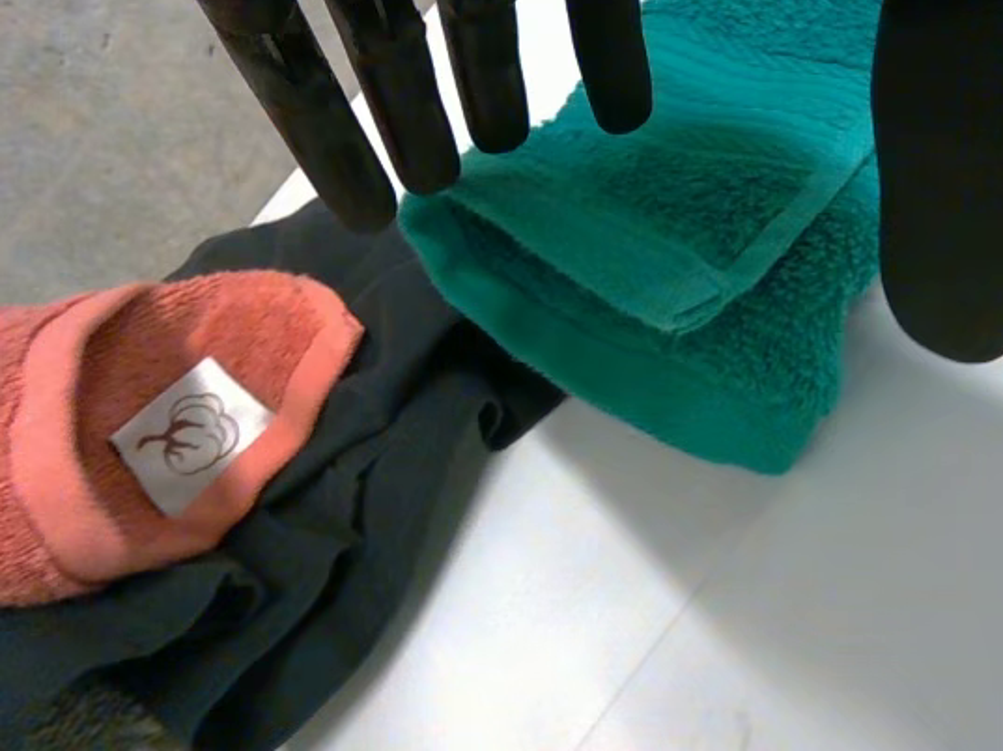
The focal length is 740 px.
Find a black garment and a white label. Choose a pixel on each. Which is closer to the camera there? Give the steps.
Black garment: pixel (234, 639), depth: about 19.8 cm
White label: pixel (193, 432), depth: about 25.0 cm
Depths: 19.8 < 25.0
Closer to the camera: black garment
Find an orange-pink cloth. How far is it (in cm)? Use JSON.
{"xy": [68, 509], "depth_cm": 17.6}
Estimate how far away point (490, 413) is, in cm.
22.1
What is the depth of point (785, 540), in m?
0.162
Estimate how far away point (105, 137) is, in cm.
52.2
